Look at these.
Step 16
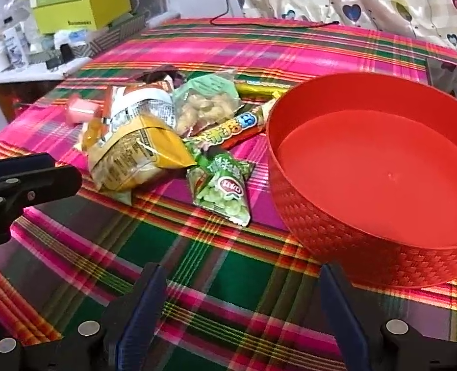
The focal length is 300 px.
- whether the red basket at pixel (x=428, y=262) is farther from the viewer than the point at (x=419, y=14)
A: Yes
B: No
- B
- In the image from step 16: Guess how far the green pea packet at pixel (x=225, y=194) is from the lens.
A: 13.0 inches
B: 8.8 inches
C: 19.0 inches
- B
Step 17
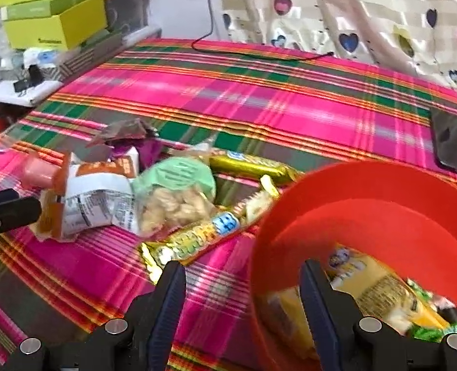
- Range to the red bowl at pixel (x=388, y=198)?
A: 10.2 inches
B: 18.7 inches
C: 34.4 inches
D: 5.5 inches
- A
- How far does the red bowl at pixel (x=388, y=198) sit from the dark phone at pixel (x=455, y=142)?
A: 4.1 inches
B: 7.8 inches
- B
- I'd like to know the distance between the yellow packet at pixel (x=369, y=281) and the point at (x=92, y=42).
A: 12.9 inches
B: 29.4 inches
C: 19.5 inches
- B
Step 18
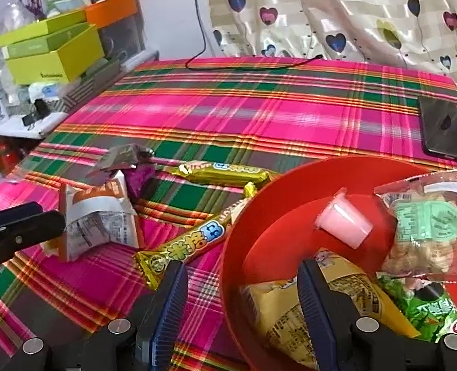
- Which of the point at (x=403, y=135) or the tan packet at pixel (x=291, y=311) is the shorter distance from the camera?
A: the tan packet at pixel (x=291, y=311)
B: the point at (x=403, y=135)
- A
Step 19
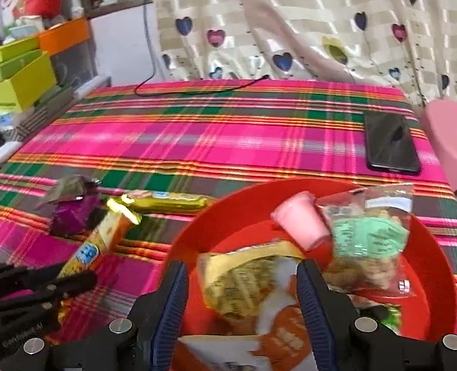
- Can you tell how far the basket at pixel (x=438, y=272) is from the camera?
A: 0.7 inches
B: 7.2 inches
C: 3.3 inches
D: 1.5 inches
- B
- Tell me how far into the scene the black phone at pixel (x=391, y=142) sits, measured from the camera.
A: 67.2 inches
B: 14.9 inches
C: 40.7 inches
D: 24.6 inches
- B
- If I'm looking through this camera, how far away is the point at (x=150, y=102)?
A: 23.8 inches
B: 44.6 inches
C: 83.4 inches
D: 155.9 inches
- A
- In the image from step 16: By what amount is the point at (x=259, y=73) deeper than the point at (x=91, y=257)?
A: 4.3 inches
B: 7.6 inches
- B
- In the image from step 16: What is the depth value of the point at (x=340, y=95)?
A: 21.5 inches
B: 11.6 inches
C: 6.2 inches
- B
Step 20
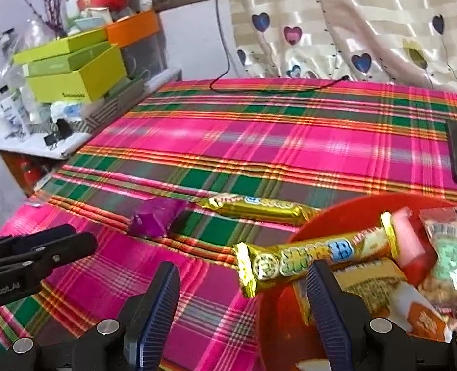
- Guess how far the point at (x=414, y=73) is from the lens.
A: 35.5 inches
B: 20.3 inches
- B
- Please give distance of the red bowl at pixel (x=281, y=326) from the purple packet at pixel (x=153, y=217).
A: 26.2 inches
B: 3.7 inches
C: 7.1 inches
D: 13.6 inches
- C
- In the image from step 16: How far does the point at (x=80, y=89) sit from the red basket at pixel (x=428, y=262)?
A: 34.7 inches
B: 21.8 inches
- B
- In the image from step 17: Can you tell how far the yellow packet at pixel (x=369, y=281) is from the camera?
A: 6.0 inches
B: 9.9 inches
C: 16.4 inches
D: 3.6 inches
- A
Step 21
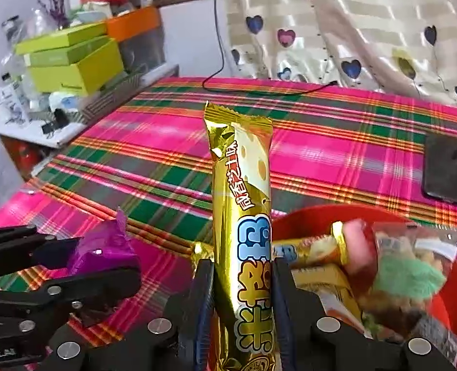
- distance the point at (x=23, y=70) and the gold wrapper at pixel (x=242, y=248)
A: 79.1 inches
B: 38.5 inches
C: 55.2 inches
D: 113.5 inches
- B
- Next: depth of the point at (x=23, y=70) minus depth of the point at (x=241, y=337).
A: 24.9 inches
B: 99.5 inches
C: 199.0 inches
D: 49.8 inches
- A
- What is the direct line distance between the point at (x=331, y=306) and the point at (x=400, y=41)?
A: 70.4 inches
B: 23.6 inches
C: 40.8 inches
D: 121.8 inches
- B
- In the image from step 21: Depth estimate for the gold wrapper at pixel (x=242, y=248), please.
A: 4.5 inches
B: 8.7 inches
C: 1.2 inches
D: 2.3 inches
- A
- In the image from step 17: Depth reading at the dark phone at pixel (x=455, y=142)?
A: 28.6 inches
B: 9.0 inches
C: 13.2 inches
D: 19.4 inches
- C
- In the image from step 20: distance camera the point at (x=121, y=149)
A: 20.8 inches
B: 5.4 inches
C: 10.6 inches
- A
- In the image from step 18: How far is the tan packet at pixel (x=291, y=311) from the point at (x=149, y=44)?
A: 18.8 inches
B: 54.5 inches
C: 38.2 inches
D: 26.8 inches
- C
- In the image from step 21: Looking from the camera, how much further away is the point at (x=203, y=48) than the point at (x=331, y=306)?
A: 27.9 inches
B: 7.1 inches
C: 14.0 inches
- A
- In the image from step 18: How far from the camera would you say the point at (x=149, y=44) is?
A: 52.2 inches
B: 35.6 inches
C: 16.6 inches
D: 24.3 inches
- B
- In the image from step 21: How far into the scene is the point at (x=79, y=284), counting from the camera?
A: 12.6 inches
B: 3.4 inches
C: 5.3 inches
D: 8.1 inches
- C
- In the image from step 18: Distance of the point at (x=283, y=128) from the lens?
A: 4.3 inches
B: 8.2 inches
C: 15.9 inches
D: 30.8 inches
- C
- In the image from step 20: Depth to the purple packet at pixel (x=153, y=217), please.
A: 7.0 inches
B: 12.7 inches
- B
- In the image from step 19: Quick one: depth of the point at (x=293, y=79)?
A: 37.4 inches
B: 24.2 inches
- B
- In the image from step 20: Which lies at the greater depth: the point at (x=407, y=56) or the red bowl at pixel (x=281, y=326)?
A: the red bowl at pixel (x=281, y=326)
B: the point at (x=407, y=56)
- B
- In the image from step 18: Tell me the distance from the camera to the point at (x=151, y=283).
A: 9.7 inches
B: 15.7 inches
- A
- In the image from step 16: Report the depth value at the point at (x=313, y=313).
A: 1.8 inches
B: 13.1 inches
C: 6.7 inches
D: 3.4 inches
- C
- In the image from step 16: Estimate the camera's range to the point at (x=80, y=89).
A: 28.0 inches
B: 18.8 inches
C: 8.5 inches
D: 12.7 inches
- B
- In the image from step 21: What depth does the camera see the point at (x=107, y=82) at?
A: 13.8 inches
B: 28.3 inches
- B
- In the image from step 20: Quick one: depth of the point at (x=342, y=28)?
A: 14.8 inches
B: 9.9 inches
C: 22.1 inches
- C
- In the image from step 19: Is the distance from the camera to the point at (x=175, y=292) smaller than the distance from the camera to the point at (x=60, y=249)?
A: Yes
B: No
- A
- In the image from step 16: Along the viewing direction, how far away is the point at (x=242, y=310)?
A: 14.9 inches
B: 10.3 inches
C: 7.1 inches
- C
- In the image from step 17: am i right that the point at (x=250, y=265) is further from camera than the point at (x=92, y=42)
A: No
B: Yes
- A
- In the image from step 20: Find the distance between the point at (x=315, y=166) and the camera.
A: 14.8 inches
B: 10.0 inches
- A
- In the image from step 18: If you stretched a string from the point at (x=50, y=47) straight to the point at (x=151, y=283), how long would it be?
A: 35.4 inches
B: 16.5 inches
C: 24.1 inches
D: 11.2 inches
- C
